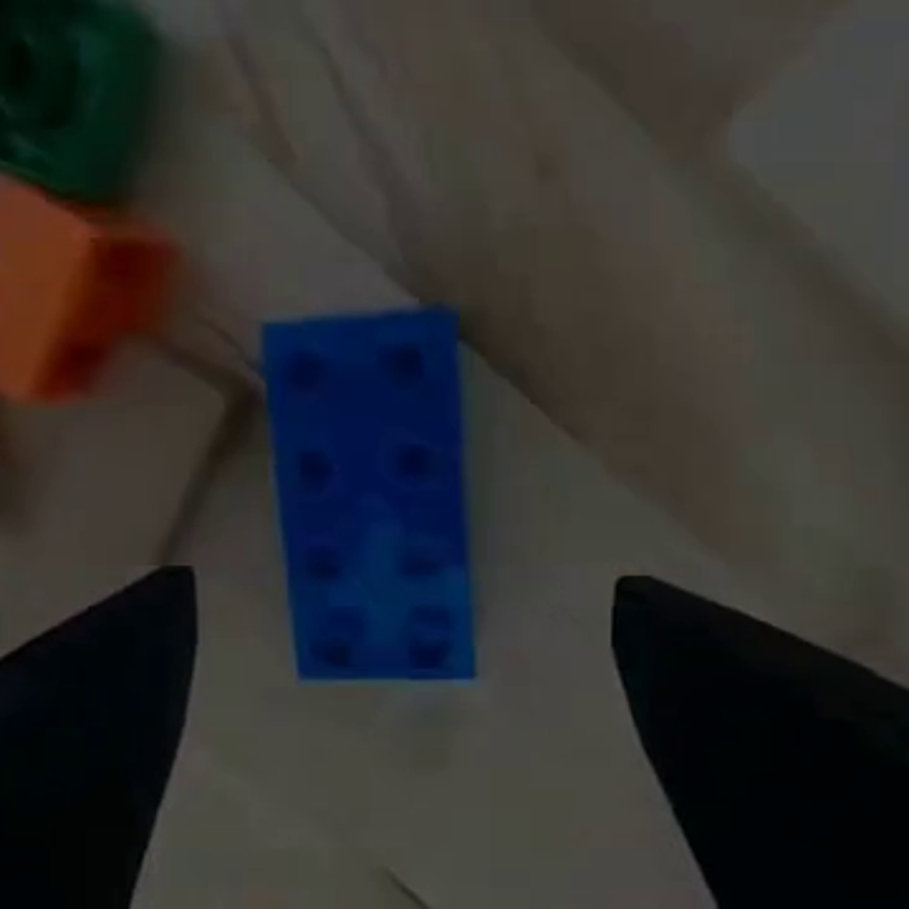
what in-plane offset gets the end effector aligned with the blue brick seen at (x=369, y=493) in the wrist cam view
left 0.5cm, then up 0.0cm
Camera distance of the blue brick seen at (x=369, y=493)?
14.2cm
